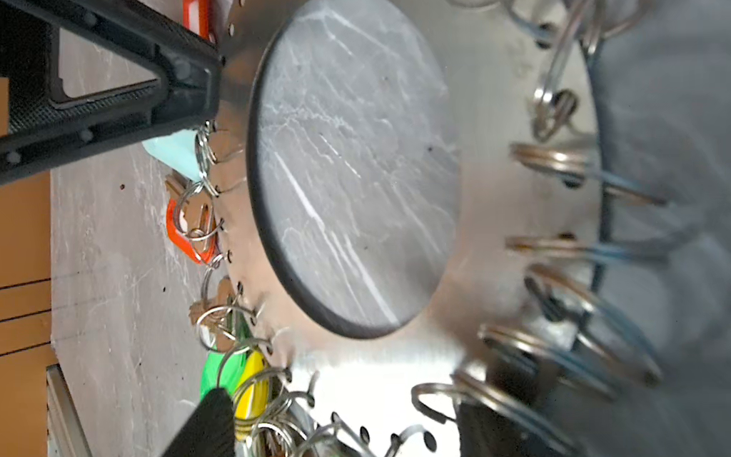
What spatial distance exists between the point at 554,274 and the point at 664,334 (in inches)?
0.71

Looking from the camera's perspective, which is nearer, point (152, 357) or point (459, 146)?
point (459, 146)

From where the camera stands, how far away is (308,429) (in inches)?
6.01

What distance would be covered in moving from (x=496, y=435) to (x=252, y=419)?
0.333ft

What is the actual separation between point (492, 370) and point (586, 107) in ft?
0.171

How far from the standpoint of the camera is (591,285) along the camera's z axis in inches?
3.44

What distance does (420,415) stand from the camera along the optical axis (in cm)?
12.0

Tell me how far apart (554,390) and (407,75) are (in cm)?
6.6

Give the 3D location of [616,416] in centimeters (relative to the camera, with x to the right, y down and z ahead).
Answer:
(4.1, 2.8, 8.8)

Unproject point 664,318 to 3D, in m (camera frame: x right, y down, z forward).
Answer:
(0.046, 0.012, 0.080)

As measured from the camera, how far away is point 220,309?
0.634 ft

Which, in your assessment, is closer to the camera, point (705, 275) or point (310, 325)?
point (705, 275)

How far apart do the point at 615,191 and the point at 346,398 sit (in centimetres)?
8.7

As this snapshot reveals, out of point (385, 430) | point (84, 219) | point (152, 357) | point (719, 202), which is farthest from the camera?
point (84, 219)

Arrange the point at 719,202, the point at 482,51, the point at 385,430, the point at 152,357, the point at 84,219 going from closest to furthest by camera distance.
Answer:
the point at 719,202 < the point at 482,51 < the point at 385,430 < the point at 152,357 < the point at 84,219

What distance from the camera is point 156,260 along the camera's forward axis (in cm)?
25.5

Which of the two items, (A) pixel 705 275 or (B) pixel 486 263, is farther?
(B) pixel 486 263

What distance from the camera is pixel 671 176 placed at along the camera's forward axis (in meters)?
0.075

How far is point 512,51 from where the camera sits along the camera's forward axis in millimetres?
89

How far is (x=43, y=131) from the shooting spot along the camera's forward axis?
110 mm

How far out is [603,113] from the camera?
0.080 m

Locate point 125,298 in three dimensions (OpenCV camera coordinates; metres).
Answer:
(-0.150, 0.039, 0.306)
